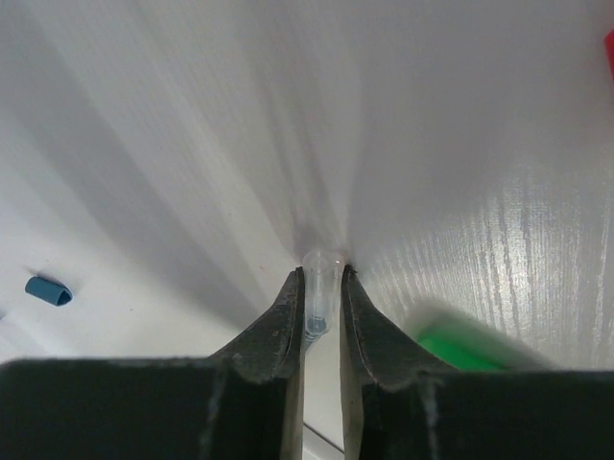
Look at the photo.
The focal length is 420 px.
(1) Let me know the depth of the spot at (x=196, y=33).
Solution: Approx. 10.7 centimetres
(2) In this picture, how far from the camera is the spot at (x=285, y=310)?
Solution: Approx. 10.4 centimetres
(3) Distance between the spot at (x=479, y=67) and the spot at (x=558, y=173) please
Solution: Approx. 3.1 centimetres
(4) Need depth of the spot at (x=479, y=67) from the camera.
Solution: Approx. 8.3 centimetres
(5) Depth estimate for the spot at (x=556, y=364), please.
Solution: Approx. 13.5 centimetres
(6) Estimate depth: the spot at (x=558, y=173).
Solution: Approx. 9.1 centimetres
